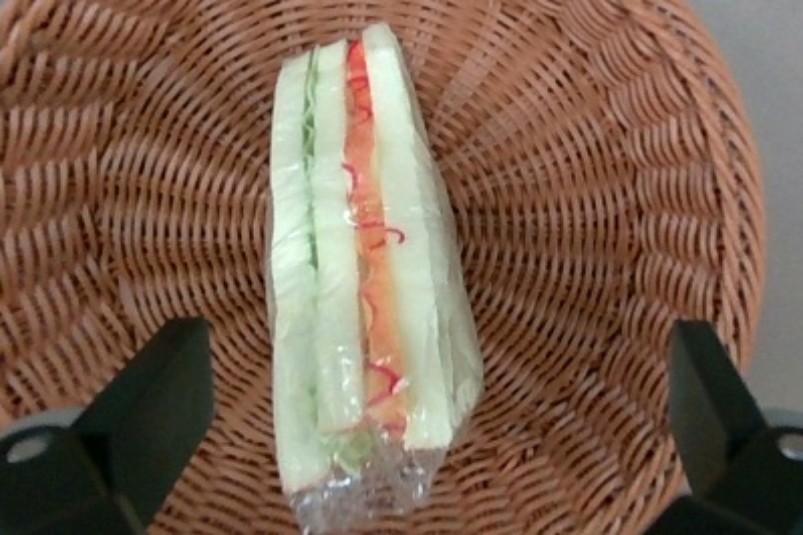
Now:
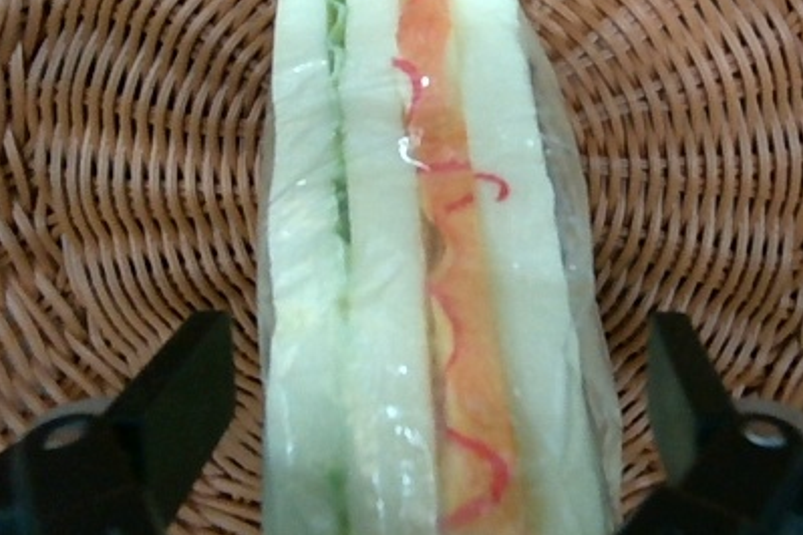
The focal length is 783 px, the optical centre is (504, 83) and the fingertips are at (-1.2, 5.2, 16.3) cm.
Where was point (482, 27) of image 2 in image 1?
[393, 144]
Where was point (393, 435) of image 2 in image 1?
[340, 364]
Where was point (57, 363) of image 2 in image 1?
[115, 364]
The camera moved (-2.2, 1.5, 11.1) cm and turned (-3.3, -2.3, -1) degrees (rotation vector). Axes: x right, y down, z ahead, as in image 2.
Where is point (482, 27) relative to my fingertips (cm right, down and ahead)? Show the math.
Same point in image 1: (393, 144)
Lens distortion: small
Without the rotation = (393, 144) rotated by (3.3, 2.3, 1) degrees = (425, 97)
Shift in y = 97 − 27 = 70 px
Pixels from centre = 97 − 83 = 14 px
Depth = (focal length × move down − pixels from centre × move ahead) / shift = (783 × 1.5 − 14 × 11.1) / 70 = (1174.5 − 155.4) / 70 = 1019.1 / 70 = 14.6 cm
Right of the camera = (x − centre x) × depth / focal length = (482 − 504) × 14.6 / 783 = -0.4 cm
Down from the camera = (y − centre y) × depth / focal length = (27 − 83) × 14.6 / 783 = -1.0 cm
Offset = (right, down, depth) − fingertips = (-0.4, -1.0, 14.6) − (-1.2, 5.2, 16.3) = (0.8, -6.2, -1.7) cm
If I closed now, would that point be between the fingertips? no
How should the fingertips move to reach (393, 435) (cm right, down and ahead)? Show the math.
Same point in image 1: (340, 364)
Lens distortion: small
Without the rotation = (340, 364) rotated by (3.3, 2.3, 1) degrees = (371, 310)
Shift in y = 310 − 435 = -125 px
Pixels from centre = 310 − 83 = 227 px
Depth = (focal length × move down − pixels from centre × move ahead) / shift = (783 × 1.5 − 227 × 11.1) / (-125) = (1174.5 − 2519.7) / (-125) = -1345.2 / (-125) = 10.8 cm
Right of the camera = (x − centre x) × depth / focal length = (393 − 504) × 10.8 / 783 = -1.5 cm
Down from the camera = (y − centre y) × depth / focal length = (435 − 83) × 10.8 / 783 = 4.9 cm
Offset = (right, down, depth) − fingertips = (-1.5, 4.9, 10.8) − (-1.2, 5.2, 16.3) = (-0.3, -0.3, -5.5) cm
If I closed now, would that point be between the fingertips? no
